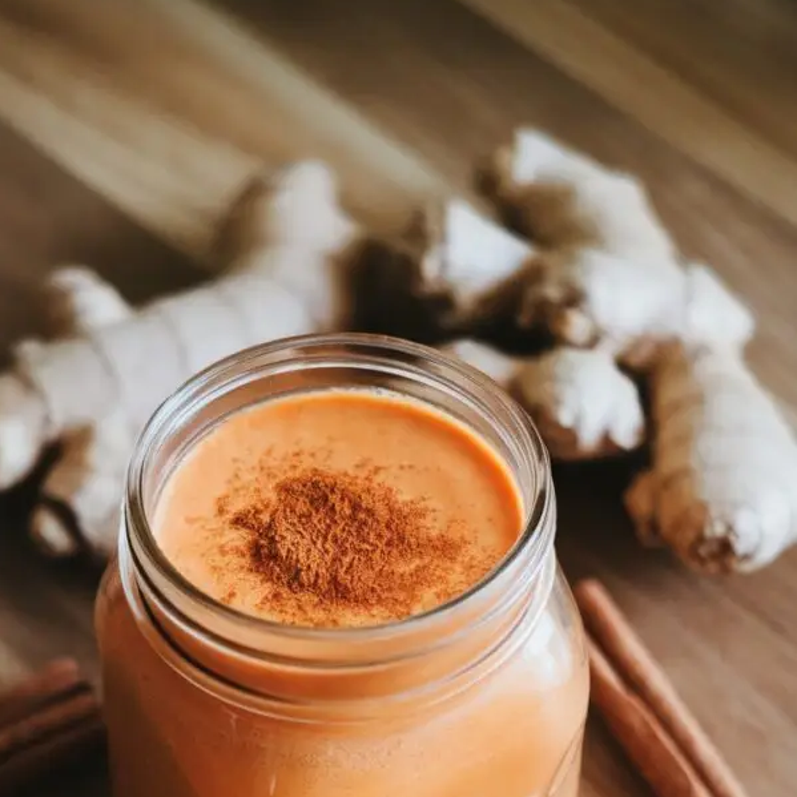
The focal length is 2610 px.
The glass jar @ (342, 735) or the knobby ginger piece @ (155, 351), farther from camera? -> The knobby ginger piece
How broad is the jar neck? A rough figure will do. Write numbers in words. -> Seven centimetres
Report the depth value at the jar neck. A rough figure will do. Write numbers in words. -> Thirty-nine centimetres
